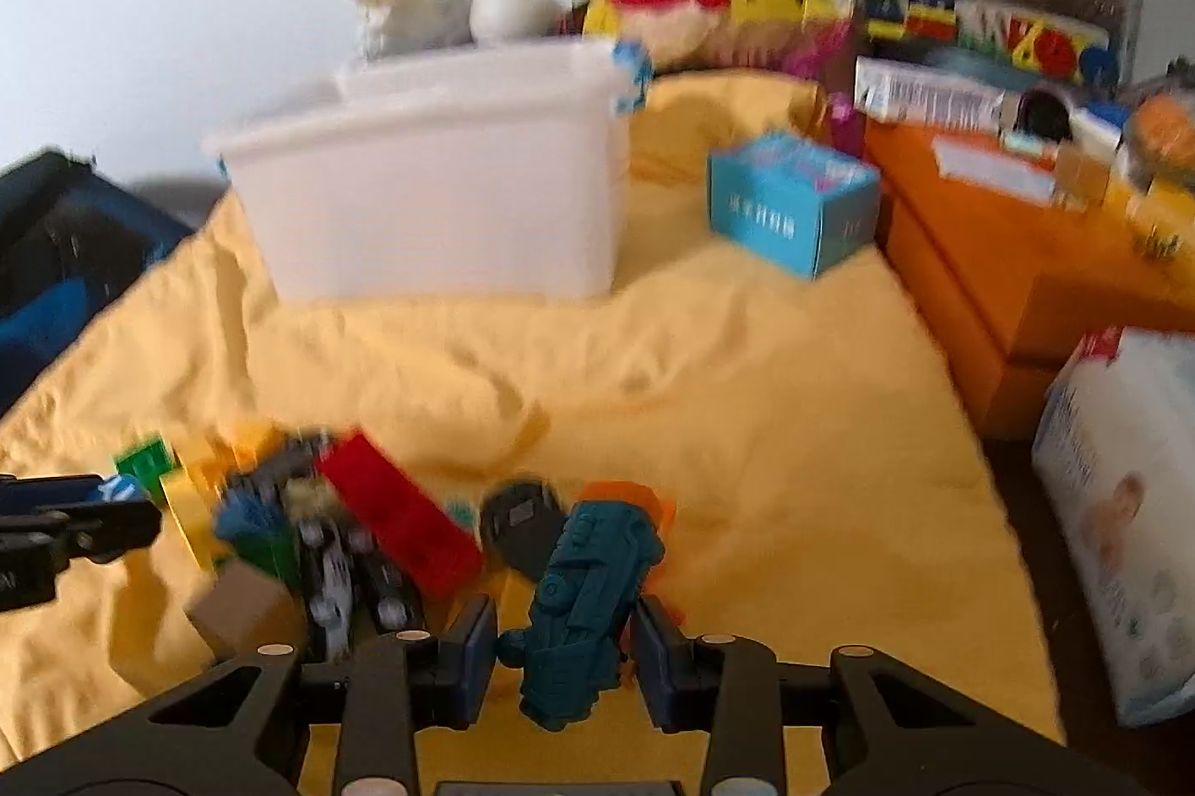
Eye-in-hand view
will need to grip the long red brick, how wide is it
Roughly 2.5 cm
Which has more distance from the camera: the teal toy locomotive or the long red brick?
The long red brick
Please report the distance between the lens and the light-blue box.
Roughly 37.0 cm
